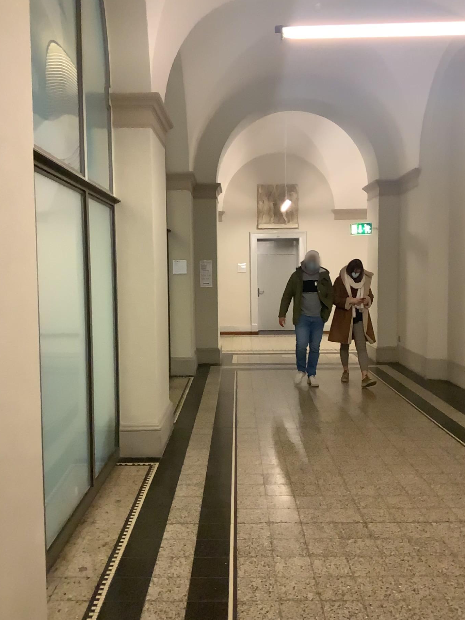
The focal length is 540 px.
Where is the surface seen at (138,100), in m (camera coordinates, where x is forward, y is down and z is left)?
(4.55, -1.77, 0.79)

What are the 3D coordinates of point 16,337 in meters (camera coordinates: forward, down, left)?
(1.66, 0.08, 0.66)

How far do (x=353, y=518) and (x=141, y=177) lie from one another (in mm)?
3130

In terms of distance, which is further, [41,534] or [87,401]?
[87,401]

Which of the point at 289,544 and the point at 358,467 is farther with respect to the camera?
the point at 358,467

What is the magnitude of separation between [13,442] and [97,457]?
2598 mm

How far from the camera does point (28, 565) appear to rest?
5.95 ft

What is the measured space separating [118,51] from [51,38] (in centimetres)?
156

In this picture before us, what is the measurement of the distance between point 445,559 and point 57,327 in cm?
248

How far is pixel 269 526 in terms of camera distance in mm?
3348

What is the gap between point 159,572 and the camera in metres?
2.85

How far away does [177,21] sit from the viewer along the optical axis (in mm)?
4570

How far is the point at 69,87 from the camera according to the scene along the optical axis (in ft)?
10.7

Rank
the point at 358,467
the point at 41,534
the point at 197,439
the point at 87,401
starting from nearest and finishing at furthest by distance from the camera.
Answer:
the point at 41,534, the point at 87,401, the point at 358,467, the point at 197,439

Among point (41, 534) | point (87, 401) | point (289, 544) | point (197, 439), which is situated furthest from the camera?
point (197, 439)

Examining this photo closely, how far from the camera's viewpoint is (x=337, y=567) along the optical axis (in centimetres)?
289

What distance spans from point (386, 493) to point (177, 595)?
1.78 metres

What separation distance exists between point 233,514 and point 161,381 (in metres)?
1.74

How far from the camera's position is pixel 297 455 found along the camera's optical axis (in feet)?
15.0

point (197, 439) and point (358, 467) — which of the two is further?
point (197, 439)

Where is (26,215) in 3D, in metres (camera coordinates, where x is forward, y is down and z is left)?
(1.67, -0.29, 0.64)

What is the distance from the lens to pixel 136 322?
182 inches

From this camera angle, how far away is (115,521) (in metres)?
3.42
